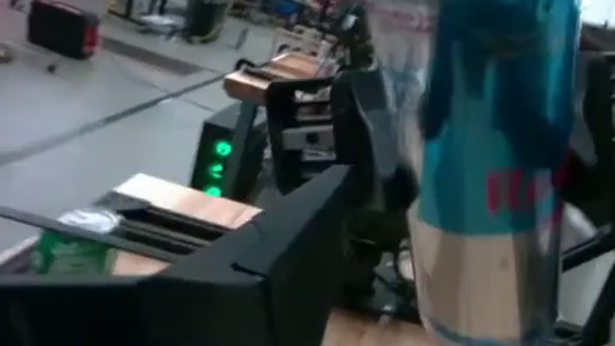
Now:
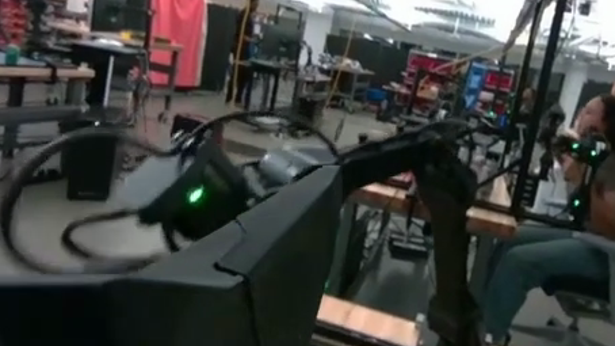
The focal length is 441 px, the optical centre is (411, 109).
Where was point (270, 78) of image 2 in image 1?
out of view
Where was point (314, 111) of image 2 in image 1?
[214, 17]
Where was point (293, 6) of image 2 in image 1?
out of view
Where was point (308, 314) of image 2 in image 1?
on the gripper
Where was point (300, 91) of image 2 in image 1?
out of view
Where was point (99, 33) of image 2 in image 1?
out of view
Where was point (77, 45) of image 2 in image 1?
out of view
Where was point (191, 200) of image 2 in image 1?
out of view
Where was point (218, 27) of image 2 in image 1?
out of view
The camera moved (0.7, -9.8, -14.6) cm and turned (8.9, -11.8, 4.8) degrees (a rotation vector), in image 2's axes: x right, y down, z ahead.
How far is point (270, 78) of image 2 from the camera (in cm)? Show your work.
Match in image 1: out of view, so can't triangulate
Depth ~ 552.7 cm
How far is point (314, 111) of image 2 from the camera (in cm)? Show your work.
Match in image 1: (214, 17)
Lens distortion: small
Corrected for the turn = (214, 17) rotated by (-8.9, 11.8, -4.8) degrees = (314, 102)
Disparity in y = 102 - 111 = -9 px, too small to triangulate
Depth ~ 557.4 cm
